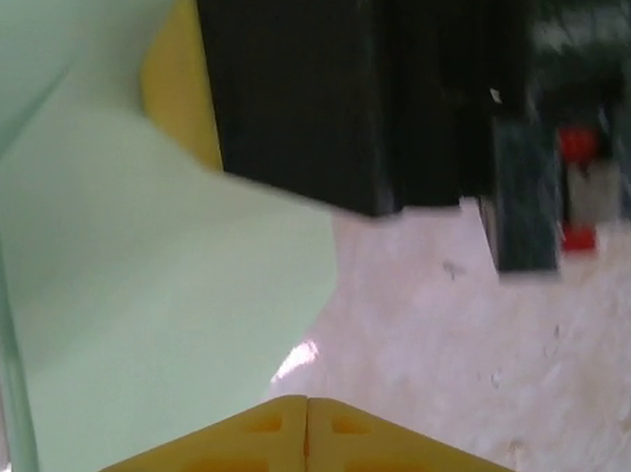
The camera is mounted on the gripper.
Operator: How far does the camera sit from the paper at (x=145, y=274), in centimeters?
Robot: 14.1 centimeters
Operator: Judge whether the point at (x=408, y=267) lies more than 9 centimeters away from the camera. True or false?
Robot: true
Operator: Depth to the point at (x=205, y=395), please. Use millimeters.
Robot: 154 millimeters
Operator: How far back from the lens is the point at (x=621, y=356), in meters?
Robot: 0.289 meters
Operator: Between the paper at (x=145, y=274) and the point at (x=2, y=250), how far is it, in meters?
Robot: 0.033 meters
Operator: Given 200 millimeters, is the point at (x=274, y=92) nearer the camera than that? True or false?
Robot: true
